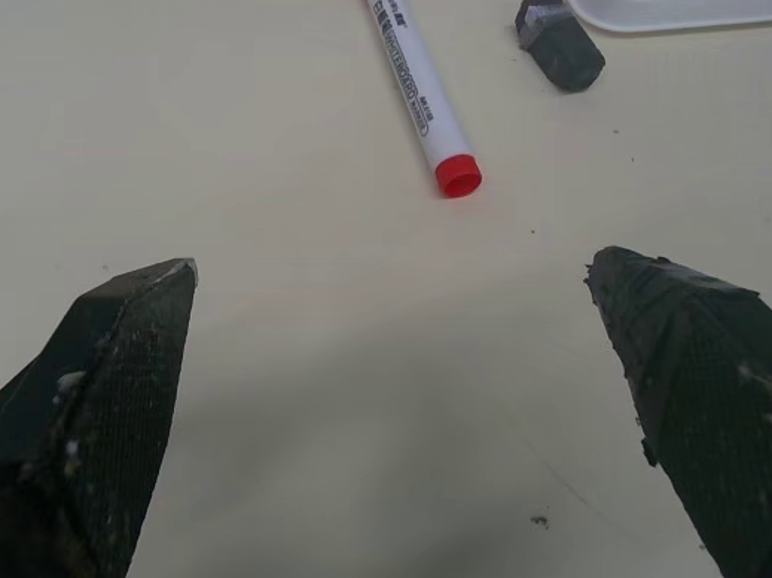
[request] Tell me how wide the red cap at column 457, row 176 is. Give it in meters. Format: JSON
[reply] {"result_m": 0.013}
[request] Tell me the distance from the viewpoint to the red cap at column 457, row 176. Give it in meters. Format: JSON
[reply] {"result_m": 0.179}
[request] For the log: distance between the red cap at column 457, row 176 and the red marker at column 444, row 140, in meters? Format: JSON
[reply] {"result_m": 0.015}
